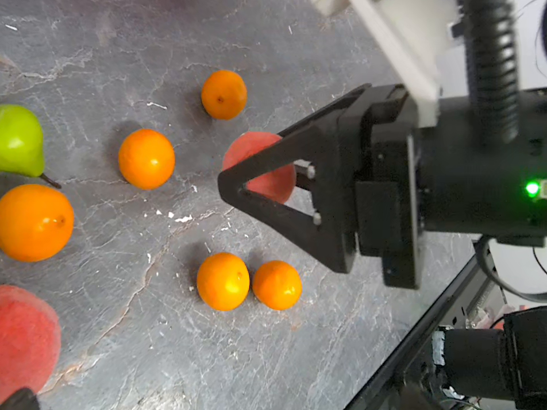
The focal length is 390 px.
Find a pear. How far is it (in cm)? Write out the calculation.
Location: (4, 134)
Edge pixels: (10, 171), (27, 109)
Apparent size = sqrt((27 - 10)**2 + (171 - 109)**2) = 64 px
Physical size ~ 2.7 cm
Distance from the camera = focal length * physical size / apparent size = 390 * 2.7 / 64 = 16.5 cm
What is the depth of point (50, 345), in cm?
15.0
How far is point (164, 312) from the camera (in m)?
0.23
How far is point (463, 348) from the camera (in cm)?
39.4
